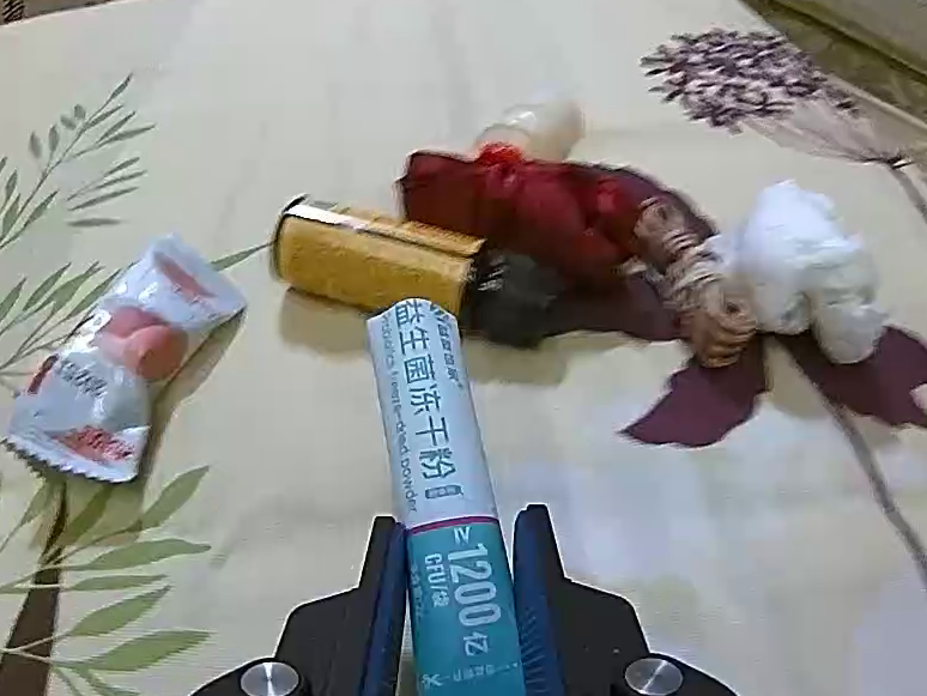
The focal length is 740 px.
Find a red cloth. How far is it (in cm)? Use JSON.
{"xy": [565, 215], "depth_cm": 17.6}
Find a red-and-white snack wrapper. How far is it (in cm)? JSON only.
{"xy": [86, 410], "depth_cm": 14.6}
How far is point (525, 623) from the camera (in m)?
0.104
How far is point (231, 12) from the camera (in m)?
0.329
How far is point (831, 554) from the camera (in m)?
0.143
